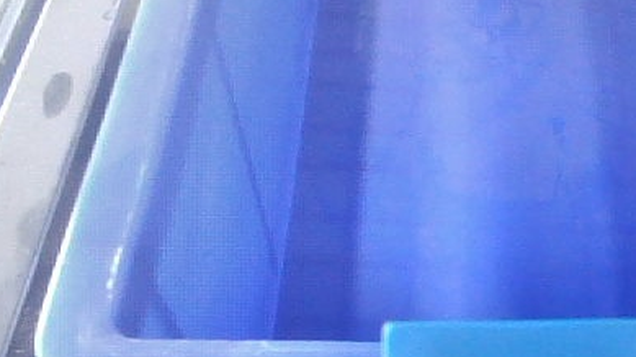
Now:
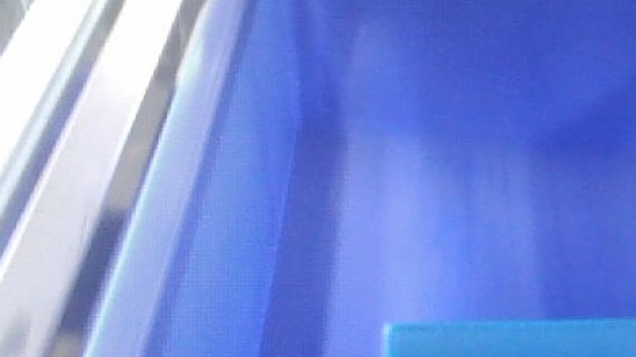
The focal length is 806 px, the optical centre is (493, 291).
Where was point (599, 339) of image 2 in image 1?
moved
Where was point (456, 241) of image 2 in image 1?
[507, 18]
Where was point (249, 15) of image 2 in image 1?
out of view
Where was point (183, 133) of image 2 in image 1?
out of view
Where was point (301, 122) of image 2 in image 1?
out of view
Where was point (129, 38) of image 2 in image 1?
out of view
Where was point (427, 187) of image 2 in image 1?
out of view
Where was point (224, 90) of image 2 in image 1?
out of view
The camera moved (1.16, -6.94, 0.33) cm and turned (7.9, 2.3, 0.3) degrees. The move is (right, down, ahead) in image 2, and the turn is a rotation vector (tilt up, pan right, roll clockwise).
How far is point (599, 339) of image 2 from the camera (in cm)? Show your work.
In image 1: it moved, so can't triangulate
Depth by eye ≈ 9.7 cm
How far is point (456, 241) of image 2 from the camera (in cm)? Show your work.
In image 1: (507, 18)
Lens distortion: small
Without the rotation = (507, 18) rotated by (-7.9, -2.3, -0.3) degrees = (474, 137)
Disparity in y = 137 - 241 = -104 px
Pixels from centre = 137 - 291 = -154 px
Depth = (focal length × move down - pixels from centre × move ahead) / disparity = (806 × (-6.94) - (-154) × 0.33) / (-104) = (-5593.64 - (-50.82)) / (-104) = -5542.82 / (-104) = 53.3 cm
